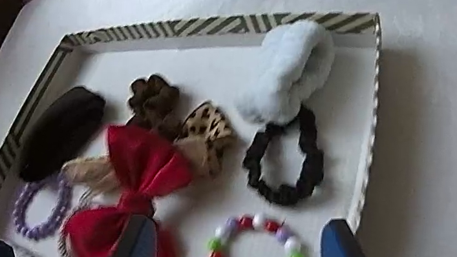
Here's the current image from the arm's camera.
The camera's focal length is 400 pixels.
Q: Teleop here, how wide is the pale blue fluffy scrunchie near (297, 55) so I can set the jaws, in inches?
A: 1.8 in.
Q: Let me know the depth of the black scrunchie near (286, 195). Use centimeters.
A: 23.9 cm.
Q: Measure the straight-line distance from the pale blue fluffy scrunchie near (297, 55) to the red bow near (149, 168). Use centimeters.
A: 12.4 cm.
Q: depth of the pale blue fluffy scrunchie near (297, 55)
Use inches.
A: 10.2 in.
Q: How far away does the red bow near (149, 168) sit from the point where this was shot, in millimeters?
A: 260 mm.
